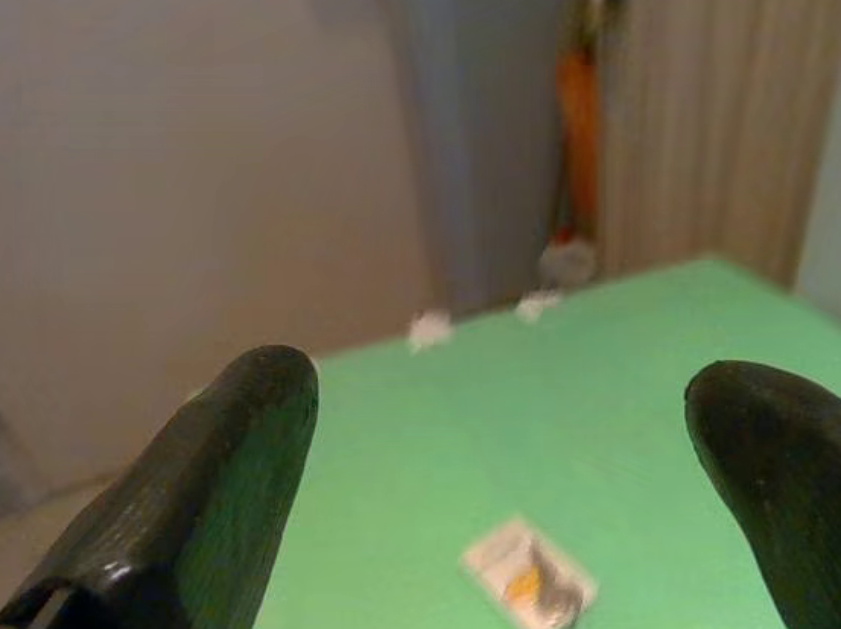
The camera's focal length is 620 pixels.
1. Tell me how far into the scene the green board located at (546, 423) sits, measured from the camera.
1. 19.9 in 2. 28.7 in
1. 19.9 in
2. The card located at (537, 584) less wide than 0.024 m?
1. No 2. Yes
1. No
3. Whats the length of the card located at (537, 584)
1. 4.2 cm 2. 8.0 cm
2. 8.0 cm
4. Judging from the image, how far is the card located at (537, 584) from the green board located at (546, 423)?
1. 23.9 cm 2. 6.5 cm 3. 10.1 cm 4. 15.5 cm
4. 15.5 cm
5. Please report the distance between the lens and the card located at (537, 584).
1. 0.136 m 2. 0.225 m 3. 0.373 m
3. 0.373 m
